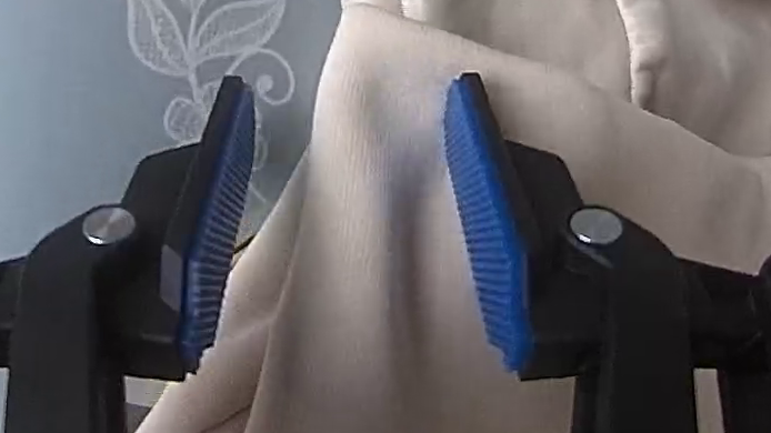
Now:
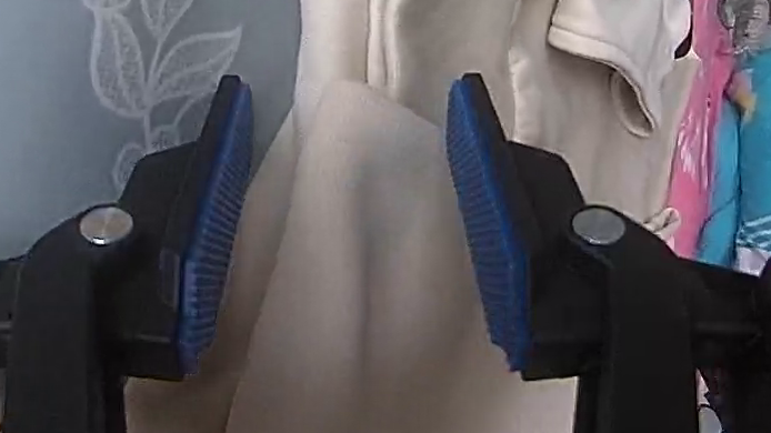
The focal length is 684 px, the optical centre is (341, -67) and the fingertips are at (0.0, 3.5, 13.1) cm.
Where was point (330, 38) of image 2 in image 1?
out of view
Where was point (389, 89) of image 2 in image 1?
[421, 18]
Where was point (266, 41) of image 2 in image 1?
[311, 1]
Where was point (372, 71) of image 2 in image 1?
[405, 4]
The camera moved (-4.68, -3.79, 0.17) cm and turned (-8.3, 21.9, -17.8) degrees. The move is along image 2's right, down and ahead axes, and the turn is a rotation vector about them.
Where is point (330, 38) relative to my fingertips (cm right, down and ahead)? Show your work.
Same point in image 1: out of view, so can't triangulate
Estimated depth ≈ 13.3 cm
Right of the camera = (x - centre x) × depth / focal length = (330 - 341) × 13.3 / 684 = -0.2 cm
Down from the camera = (y - centre y) × depth / focal length = (38 - (-67)) × 13.3 / 684 = 2.0 cm
Offset = (right, down, depth) - fingertips = (-0.2, 2.0, 13.3) - (0.0, 3.5, 13.1) = (-0.2, -1.5, 0.2) cm
Between the fingers? maybe
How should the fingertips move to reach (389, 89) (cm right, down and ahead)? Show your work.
Same point in image 1: (421, 18)
Lens distortion: small
Corrected for the turn = (421, 18) rotated by (8.3, -21.9, 17.8) degrees = (144, -101)
Parallax in x = 144 - 389 = -245 px
Pixels from centre = 144 - 341 = -197 px
Depth = (focal length × move right - pixels from centre × move ahead) / parallax = (684 × (-4.68) - (-197) × 0.17) / (-245) = (-3201.12 - (-33.49)) / (-245) = -3167.63 / (-245) = 12.9 cm
Right of the camera = (x - centre x) × depth / focal length = (389 - 341) × 12.9 / 684 = 0.9 cm
Down from the camera = (y - centre y) × depth / focal length = (89 - (-67)) × 12.9 / 684 = 2.9 cm
Offset = (right, down, depth) - fingertips = (0.9, 2.9, 12.9) - (0.0, 3.5, 13.1) = (0.9, -0.6, -0.2) cm
Between the fingers? yes
